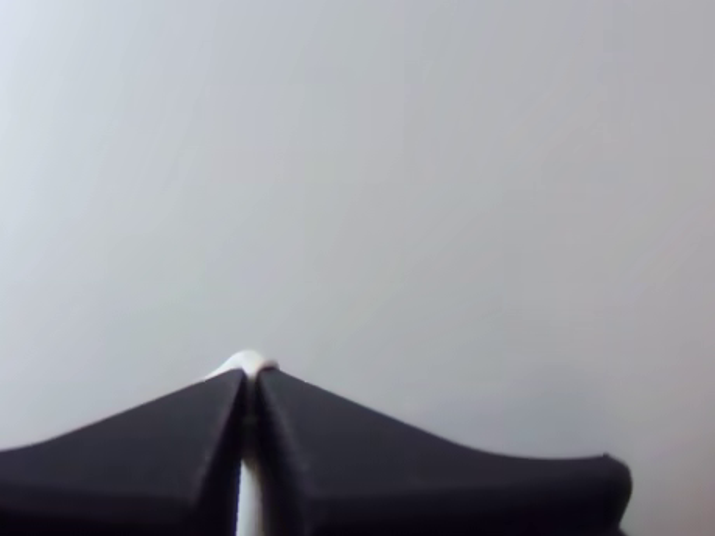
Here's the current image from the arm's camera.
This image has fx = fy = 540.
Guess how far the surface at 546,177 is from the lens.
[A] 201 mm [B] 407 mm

B

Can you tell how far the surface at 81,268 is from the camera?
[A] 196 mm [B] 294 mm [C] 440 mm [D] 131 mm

C

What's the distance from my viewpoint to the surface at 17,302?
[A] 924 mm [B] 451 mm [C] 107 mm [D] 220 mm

B

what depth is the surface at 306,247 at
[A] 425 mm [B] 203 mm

A

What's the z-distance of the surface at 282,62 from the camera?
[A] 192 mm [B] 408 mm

B

